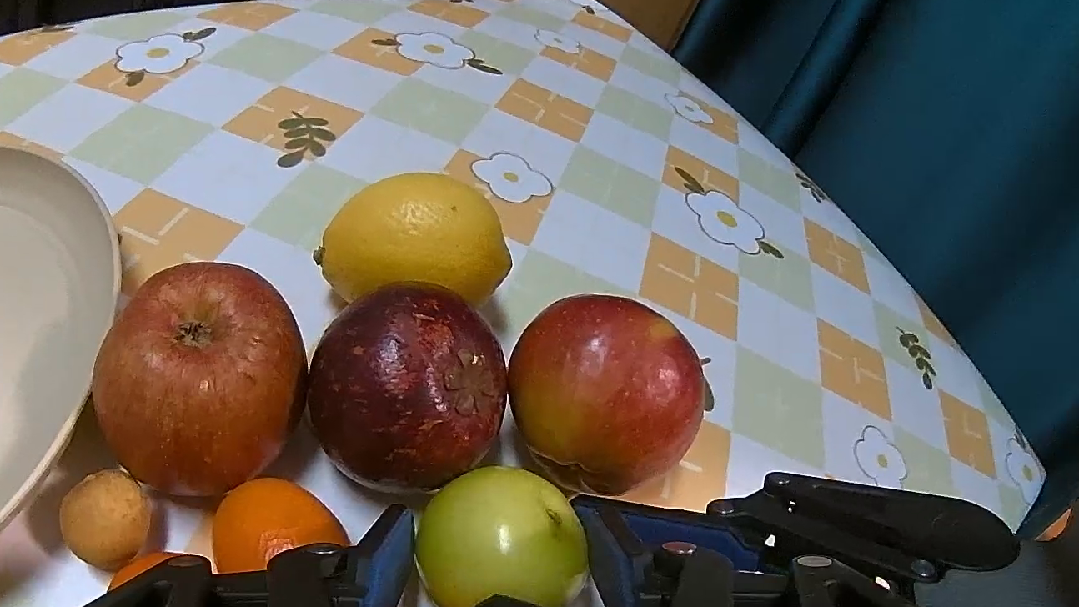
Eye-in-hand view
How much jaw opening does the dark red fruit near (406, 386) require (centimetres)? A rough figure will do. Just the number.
5
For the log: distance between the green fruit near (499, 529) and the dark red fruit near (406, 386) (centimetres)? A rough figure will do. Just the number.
4
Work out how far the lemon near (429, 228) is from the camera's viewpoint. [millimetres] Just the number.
191
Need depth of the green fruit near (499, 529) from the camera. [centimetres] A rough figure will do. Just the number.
14
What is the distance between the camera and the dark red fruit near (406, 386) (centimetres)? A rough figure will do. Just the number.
16
